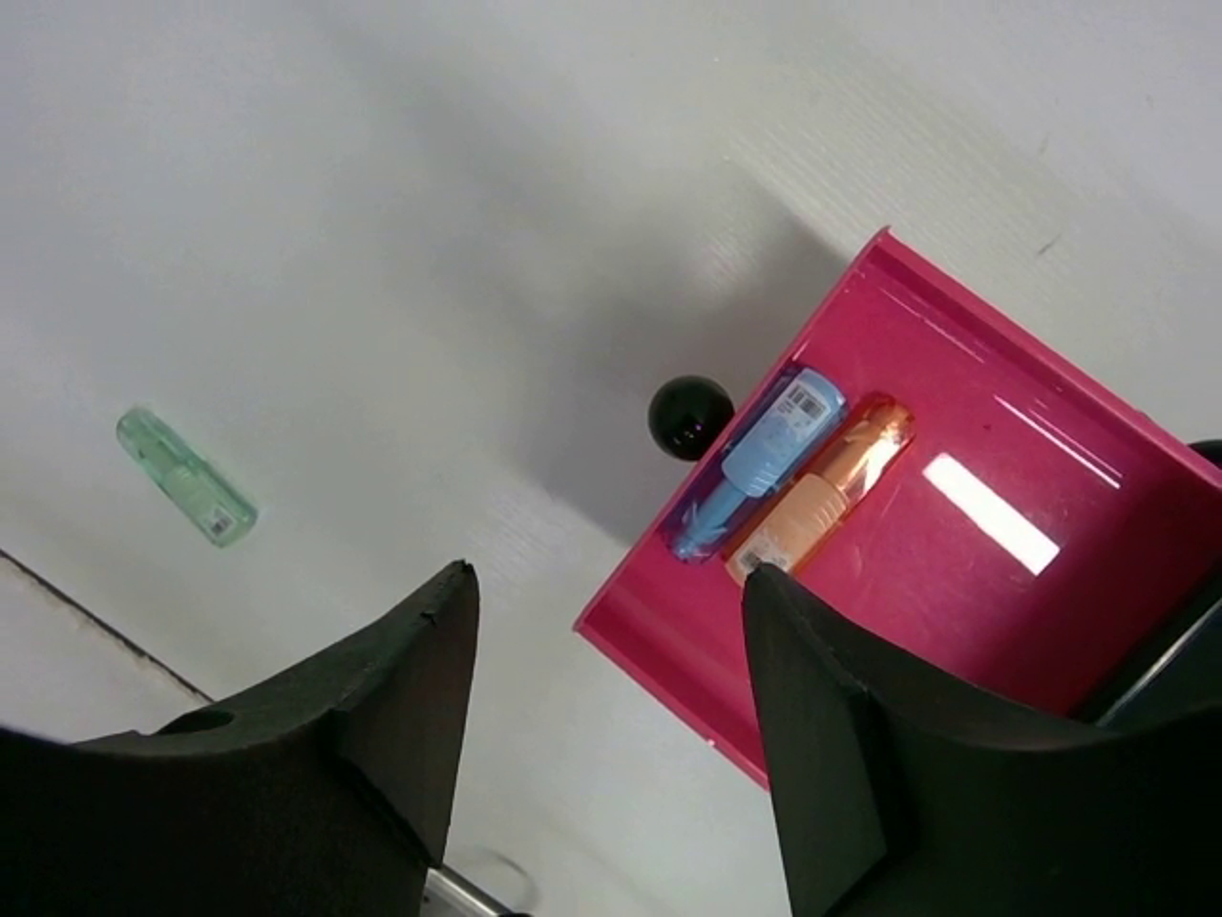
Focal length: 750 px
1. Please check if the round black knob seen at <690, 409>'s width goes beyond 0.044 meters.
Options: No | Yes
No
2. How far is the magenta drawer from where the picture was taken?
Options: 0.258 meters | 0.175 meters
0.258 meters
